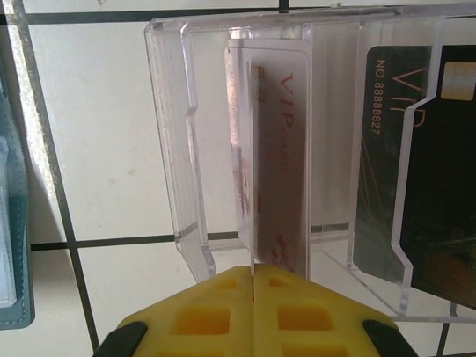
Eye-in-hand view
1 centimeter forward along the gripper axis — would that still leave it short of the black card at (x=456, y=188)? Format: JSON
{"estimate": true}
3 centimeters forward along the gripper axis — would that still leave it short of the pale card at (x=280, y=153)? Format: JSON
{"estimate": false}
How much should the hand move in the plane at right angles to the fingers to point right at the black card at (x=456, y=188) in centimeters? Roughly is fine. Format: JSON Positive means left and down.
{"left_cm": -6, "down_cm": -2}
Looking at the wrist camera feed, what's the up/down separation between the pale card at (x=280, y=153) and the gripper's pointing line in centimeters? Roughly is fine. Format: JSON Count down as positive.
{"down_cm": -3}
